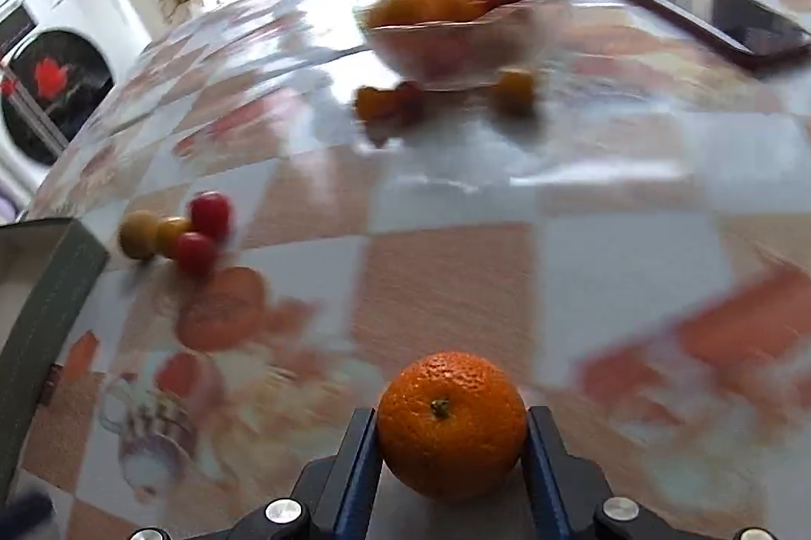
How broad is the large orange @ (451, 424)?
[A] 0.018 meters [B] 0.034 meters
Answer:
[B] 0.034 meters
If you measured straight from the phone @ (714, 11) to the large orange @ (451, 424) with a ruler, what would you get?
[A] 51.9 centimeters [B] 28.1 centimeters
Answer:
[B] 28.1 centimeters
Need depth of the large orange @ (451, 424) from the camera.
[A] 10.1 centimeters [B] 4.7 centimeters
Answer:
[A] 10.1 centimeters
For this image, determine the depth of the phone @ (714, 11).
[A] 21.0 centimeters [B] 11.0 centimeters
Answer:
[A] 21.0 centimeters
